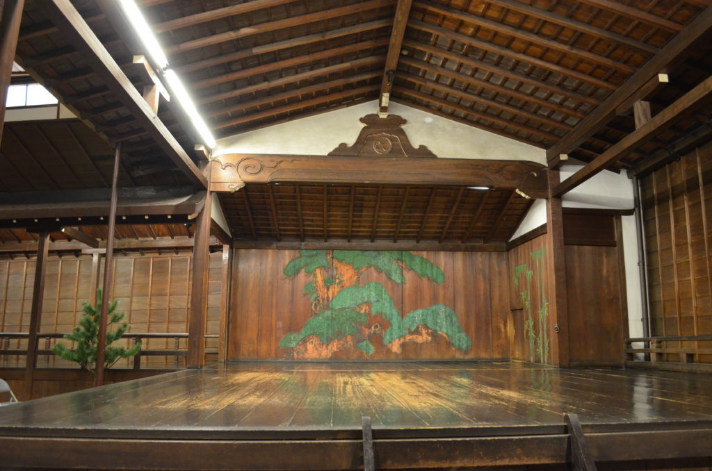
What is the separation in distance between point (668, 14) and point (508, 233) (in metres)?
5.74

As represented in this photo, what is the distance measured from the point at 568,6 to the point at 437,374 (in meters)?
4.60

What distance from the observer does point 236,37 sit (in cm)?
596

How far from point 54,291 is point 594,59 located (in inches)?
478

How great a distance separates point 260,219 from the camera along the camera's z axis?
32.8 ft

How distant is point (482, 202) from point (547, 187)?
4.23 feet

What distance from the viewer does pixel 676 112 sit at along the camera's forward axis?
545cm

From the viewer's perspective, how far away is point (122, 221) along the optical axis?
8375 millimetres

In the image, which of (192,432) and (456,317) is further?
(456,317)

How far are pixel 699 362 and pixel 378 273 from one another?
5532 millimetres

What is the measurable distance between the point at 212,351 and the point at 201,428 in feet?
28.7

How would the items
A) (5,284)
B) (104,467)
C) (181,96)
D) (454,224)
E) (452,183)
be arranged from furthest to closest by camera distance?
(5,284)
(454,224)
(452,183)
(181,96)
(104,467)

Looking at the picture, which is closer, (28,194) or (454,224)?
(28,194)

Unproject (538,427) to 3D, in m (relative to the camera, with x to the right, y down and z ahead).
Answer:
(1.05, 1.11, 3.02)

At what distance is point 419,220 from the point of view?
10172 mm

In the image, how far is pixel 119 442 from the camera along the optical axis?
2.83 meters

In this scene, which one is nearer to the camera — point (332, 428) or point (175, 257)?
point (332, 428)

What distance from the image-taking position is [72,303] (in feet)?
40.0

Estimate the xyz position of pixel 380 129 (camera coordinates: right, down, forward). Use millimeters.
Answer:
(406, -1745, 8625)

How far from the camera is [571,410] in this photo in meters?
3.51

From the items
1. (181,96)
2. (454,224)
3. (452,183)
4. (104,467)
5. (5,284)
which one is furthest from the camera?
(5,284)

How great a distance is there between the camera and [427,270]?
10633 mm

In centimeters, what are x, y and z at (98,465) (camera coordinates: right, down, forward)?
(-139, 124, 283)
